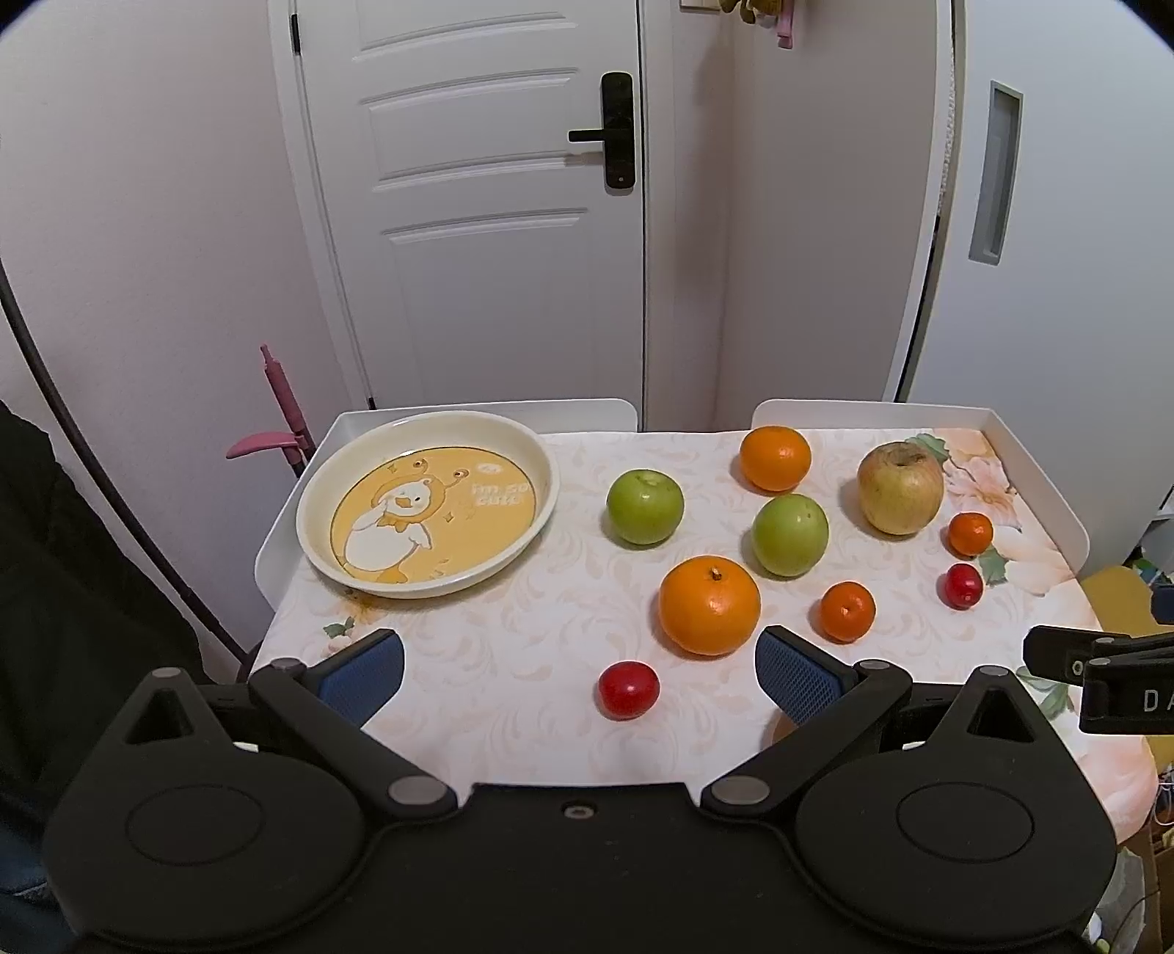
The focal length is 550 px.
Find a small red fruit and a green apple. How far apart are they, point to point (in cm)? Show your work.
Small red fruit: at (629, 687), depth ≈ 27.6 cm
Green apple: at (645, 505), depth ≈ 35.8 cm
Gap in the image plane ≈ 9.7 cm
Depth gap = 35.8 − 27.6 = 8.2 cm
Distance = √(gap in the image plane² + depth gap²) = √(9.7² + 8.2²) = 12.7 cm
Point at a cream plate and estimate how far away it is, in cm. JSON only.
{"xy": [428, 439], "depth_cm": 46.4}
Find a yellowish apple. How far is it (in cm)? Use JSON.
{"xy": [900, 486], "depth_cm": 34.2}
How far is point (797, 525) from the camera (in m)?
0.329
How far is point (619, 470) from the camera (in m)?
0.446
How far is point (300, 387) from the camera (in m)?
1.169
